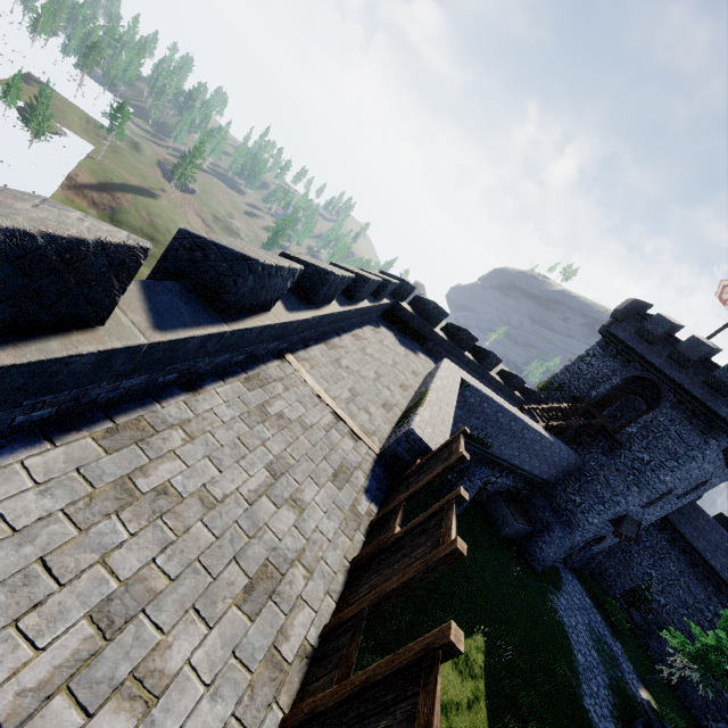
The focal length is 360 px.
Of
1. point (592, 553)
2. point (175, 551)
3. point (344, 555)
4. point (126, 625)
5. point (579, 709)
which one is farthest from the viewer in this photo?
point (592, 553)

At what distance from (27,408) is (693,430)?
2969cm

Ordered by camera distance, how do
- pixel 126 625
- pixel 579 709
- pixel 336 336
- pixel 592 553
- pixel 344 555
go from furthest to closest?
pixel 592 553
pixel 579 709
pixel 336 336
pixel 344 555
pixel 126 625

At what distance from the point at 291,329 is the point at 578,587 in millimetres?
32048

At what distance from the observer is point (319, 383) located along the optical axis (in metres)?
8.02

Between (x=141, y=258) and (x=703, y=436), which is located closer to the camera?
(x=141, y=258)

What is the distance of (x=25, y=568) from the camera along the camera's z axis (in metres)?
2.74

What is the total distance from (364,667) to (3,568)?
42.1ft

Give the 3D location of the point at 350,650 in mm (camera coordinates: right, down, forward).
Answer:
(-119, 2603, 3312)

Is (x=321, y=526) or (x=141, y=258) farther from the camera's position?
(x=321, y=526)

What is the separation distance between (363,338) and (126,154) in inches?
3792

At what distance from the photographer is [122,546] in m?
3.28

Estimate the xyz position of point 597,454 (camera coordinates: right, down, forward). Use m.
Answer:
(15.95, 6.17, 24.84)

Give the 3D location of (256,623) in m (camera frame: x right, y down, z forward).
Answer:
(-1.07, 2.58, 3.61)

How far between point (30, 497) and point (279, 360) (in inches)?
189

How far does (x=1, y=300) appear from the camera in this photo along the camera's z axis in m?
2.50

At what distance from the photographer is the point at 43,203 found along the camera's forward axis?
3.06m

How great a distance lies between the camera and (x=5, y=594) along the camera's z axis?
2.56 meters

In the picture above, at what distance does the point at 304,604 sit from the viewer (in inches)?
163

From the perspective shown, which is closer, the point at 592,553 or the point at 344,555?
the point at 344,555

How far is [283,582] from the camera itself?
413cm

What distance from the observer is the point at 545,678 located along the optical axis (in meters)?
16.1

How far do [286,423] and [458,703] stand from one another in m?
13.0
